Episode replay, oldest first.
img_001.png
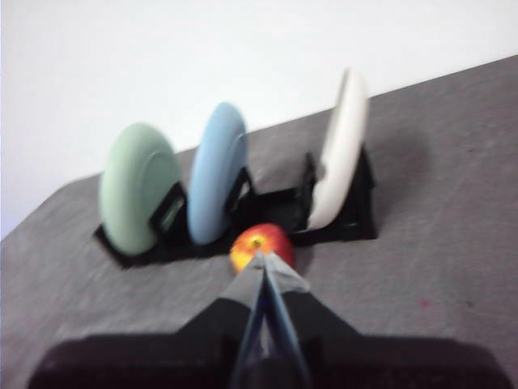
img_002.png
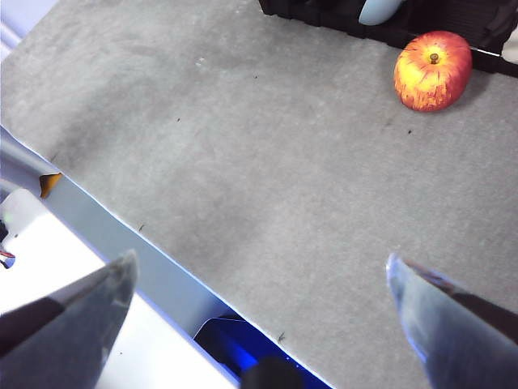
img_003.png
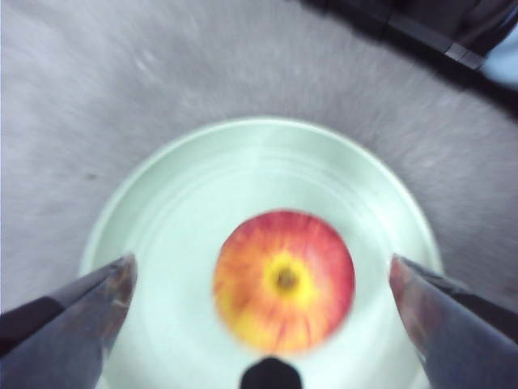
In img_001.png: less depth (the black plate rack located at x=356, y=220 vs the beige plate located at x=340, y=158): The beige plate.
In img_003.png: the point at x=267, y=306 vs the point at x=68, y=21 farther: The point at x=68, y=21.
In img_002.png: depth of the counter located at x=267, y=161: 430 millimeters.
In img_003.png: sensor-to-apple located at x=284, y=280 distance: 155 millimeters.
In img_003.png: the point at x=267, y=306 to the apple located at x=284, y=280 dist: 13 millimeters.
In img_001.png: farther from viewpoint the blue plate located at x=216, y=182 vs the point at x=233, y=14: The point at x=233, y=14.
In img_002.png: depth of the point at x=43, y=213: 515 millimeters.
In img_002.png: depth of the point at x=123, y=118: 543 millimeters.
